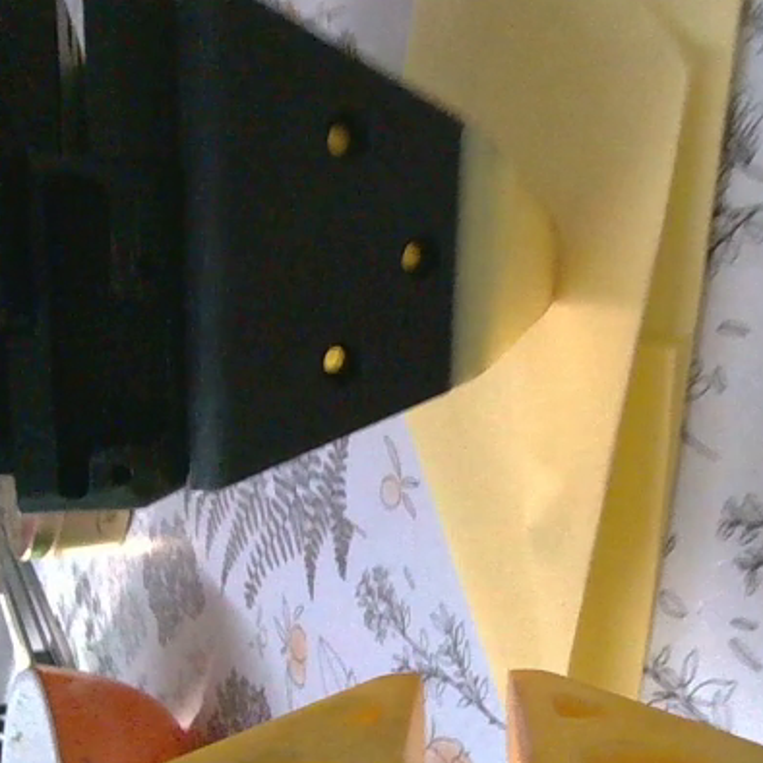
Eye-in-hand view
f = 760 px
Before approaching the orange dish at [76, 750], the arm must first move 11 cm left and 11 cm down.
The lateral and vertical move bringing the gripper in line with the paper at [607, 343] is 3 cm right and 3 cm up.
Measured from the camera, the orange dish at [76, 750] is 22 cm away.
